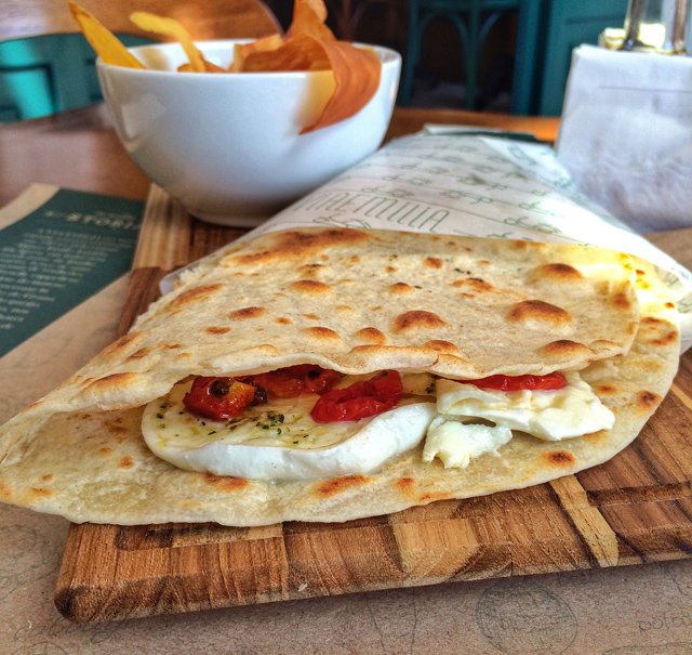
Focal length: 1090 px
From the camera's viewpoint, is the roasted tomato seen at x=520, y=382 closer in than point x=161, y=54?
yes
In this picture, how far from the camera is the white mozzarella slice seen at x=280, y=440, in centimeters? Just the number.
29.1
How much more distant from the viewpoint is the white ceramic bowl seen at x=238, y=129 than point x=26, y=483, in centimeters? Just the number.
13.5
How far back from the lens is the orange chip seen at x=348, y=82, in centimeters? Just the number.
40.8
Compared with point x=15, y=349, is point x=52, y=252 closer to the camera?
no
